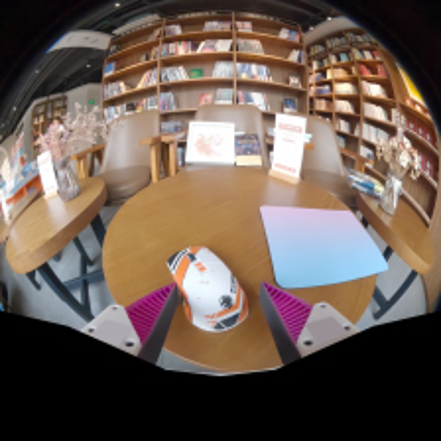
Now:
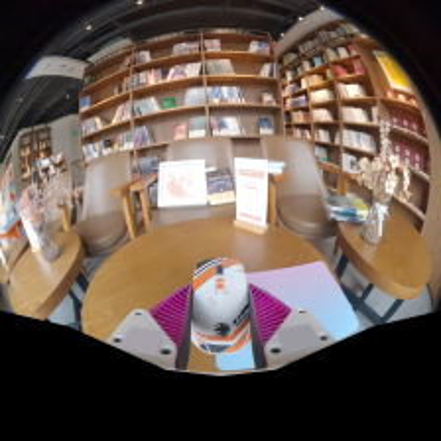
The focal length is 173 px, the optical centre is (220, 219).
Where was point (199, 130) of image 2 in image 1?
[226, 101]
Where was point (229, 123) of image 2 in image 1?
[255, 98]
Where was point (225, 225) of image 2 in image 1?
[259, 174]
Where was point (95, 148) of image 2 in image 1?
[117, 111]
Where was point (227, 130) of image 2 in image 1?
[253, 104]
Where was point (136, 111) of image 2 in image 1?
[163, 78]
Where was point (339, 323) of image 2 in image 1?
[372, 260]
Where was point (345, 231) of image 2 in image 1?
[365, 199]
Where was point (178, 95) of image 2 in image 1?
[206, 67]
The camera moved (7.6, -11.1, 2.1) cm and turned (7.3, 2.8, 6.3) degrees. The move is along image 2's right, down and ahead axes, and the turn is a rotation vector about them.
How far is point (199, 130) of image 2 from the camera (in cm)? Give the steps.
Same point in image 1: (226, 101)
Lens distortion: too large to triangulate
Depth by eye ≈ 167.1 cm
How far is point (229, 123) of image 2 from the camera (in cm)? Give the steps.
Same point in image 1: (255, 98)
Lens distortion: too large to triangulate
Depth by eye ≈ 167.3 cm
